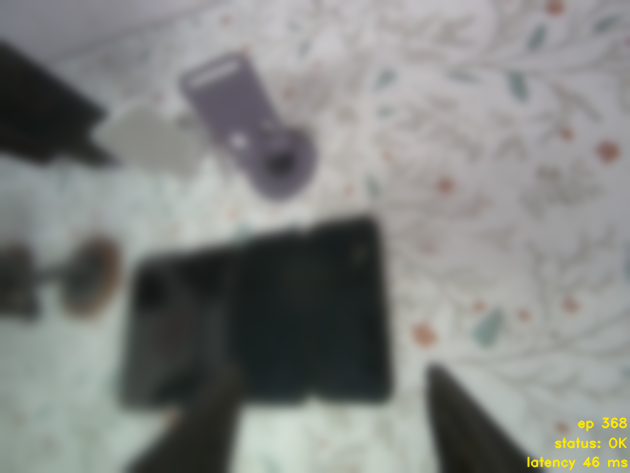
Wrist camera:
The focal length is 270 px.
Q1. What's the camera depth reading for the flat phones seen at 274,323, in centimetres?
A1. 25.5 centimeters

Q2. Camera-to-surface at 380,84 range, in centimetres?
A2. 28.3 centimeters

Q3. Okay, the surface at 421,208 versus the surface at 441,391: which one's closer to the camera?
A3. the surface at 441,391

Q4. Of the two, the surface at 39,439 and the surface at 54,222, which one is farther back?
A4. the surface at 54,222

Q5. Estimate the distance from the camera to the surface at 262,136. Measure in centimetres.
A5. 24.6 centimeters

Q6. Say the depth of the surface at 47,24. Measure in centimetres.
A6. 50.6 centimeters

